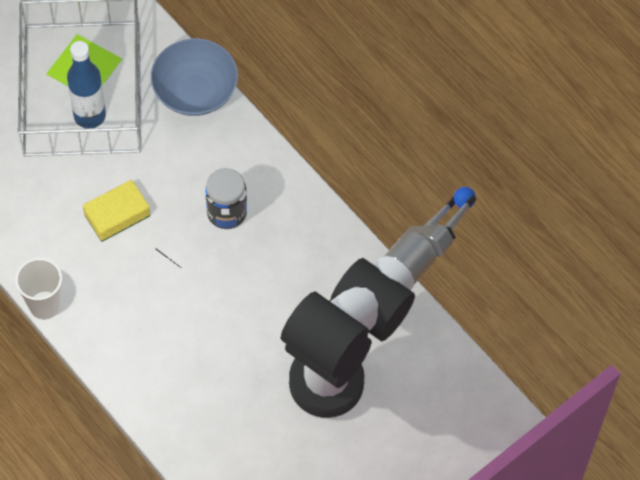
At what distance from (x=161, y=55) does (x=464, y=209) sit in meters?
0.644

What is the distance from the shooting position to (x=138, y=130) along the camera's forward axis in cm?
397.7

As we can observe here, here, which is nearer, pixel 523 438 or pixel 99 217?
pixel 523 438

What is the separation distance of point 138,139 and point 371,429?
677 mm

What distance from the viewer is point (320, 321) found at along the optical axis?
3.514 m

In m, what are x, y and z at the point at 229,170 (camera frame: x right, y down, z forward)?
(-0.158, -0.122, 3.827)

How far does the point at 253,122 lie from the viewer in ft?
13.107

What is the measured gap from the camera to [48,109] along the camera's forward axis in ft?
13.123

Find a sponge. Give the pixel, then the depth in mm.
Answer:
(116, 210), 3867 mm

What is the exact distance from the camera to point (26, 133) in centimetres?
387.7

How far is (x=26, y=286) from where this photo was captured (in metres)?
3.784

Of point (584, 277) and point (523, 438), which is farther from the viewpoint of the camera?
point (584, 277)

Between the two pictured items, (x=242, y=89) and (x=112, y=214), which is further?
(x=242, y=89)

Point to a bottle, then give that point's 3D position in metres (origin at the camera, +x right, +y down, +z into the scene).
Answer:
(85, 88), at (-0.413, -0.267, 3.857)

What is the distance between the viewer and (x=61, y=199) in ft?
12.856

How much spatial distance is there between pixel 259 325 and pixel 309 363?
24.2 centimetres

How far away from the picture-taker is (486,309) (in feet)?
15.721

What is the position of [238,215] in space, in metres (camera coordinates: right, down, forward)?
(-0.144, -0.043, 3.858)

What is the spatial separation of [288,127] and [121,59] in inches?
38.88
